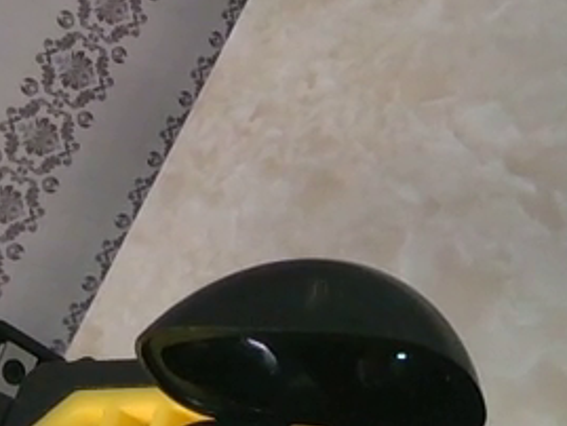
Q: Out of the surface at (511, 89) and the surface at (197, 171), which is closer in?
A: surface at (511, 89)
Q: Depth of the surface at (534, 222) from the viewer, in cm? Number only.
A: 42.7
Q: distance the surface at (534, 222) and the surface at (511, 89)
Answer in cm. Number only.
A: 8.3
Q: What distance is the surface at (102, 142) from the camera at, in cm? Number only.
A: 67.7
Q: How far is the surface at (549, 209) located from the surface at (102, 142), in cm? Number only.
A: 38.3
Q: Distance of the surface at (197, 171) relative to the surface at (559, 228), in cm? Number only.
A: 28.0
